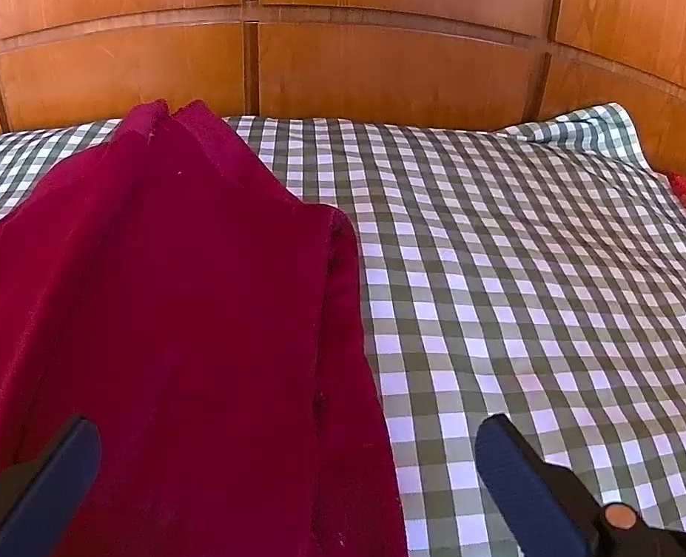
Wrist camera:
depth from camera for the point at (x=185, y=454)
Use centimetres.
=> roughly 19.3 cm
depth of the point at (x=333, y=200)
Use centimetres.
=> roughly 40.1 cm
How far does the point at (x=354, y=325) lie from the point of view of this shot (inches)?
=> roughly 10.7 in
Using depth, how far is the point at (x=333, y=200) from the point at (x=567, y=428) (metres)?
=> roughly 0.266 m
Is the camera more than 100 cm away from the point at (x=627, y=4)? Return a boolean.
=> false
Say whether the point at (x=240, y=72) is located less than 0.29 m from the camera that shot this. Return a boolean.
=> false
